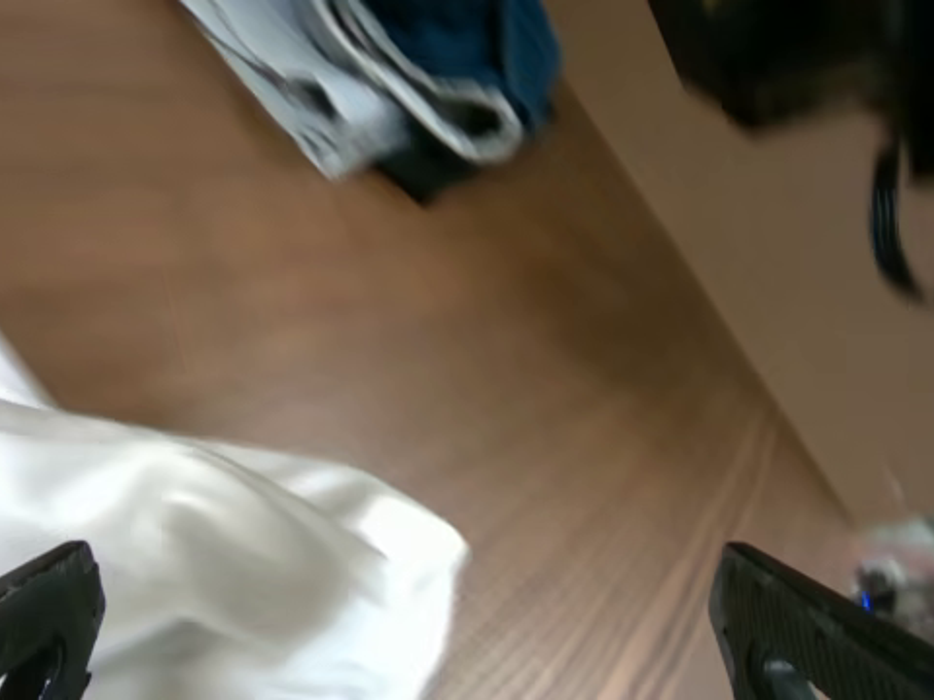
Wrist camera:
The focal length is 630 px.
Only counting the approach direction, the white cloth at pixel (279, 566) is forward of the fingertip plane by 10.7 centimetres.
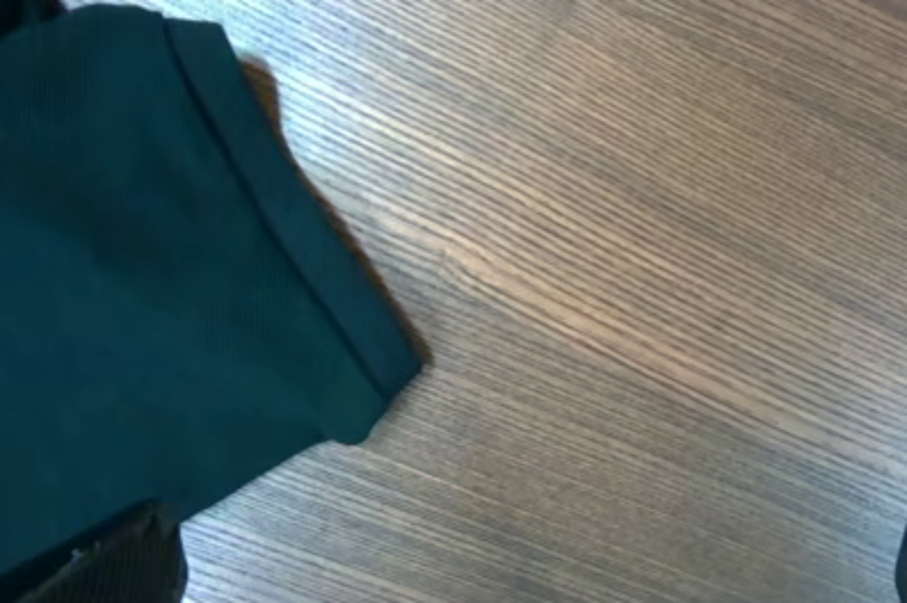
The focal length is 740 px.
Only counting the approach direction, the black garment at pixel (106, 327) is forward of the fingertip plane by 11.0 centimetres.
